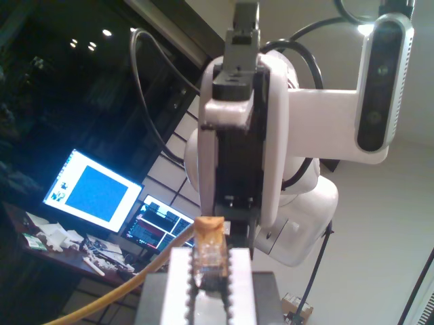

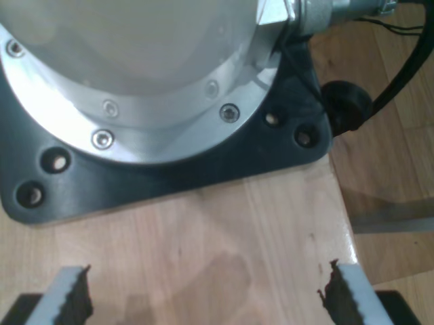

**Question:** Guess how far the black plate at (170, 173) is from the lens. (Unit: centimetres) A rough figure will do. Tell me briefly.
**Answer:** Roughly 17 centimeters from the viewpoint.

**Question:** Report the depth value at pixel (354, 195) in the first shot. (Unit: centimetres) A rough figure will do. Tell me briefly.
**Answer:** I'd say 369 centimeters.

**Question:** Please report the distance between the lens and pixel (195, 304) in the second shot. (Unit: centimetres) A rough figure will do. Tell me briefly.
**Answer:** Roughly 18 centimeters.

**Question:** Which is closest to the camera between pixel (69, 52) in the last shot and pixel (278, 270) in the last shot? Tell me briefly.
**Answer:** Pixel (69, 52) in the last shot is nearer.

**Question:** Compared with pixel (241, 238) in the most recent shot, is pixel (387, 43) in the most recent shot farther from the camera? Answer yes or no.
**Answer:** Yes.

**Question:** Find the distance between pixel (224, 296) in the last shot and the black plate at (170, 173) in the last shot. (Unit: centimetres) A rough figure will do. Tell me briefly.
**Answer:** My estimate is 6 centimeters.

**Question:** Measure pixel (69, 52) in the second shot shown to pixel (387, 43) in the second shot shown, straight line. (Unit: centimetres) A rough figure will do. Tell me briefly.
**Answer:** roughly 115 centimeters

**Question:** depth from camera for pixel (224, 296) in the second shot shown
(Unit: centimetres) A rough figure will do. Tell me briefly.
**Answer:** I'd estimate 18 centimeters.

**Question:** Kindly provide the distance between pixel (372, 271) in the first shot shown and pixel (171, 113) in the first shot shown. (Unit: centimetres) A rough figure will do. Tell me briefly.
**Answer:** Just about 214 centimeters.

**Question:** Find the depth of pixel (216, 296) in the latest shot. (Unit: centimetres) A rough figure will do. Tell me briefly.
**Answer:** Around 18 centimeters.

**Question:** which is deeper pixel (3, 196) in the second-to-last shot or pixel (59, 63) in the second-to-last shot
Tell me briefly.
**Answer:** Pixel (59, 63) in the second-to-last shot is the farther one.

